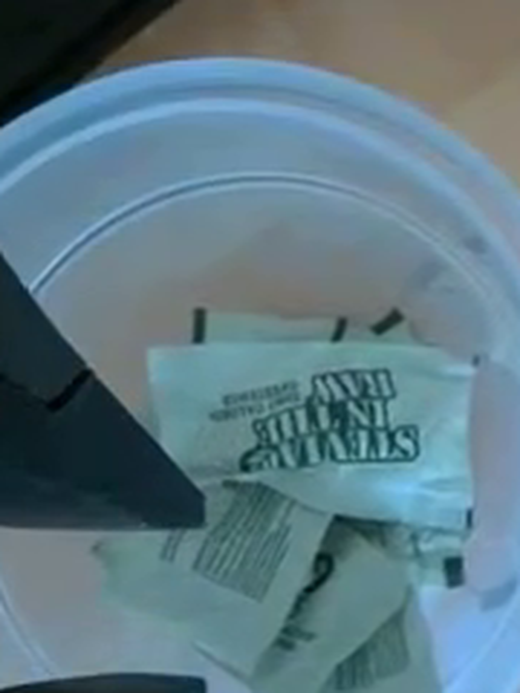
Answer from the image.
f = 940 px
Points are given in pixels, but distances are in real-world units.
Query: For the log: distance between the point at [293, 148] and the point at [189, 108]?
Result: Taking depth into account, the point at [293, 148] and the point at [189, 108] are 0.015m apart.
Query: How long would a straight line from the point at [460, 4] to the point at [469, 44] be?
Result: The actual distance between the point at [460, 4] and the point at [469, 44] is close to 0.009m.
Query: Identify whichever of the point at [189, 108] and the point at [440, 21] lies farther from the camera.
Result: In terms of distance to the camera, between the point at [189, 108] and the point at [440, 21] the larger belongs to the point at [440, 21].
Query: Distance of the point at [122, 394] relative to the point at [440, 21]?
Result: The straight-line distance between the point at [440, 21] and the point at [122, 394] is 0.105m.
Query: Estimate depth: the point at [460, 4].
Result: Seen from the camera, the point at [460, 4] lies at a depth of 0.207m.
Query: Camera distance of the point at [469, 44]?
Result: Along the camera's viewing axis, the point at [469, 44] is 0.206m out.
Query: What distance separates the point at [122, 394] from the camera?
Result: Along the camera's viewing axis, the point at [122, 394] is 0.213m out.
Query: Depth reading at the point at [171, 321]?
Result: The range from the camera to the point at [171, 321] is 0.211m.
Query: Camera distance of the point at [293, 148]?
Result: The distance from the camera to the point at [293, 148] is 0.130m.
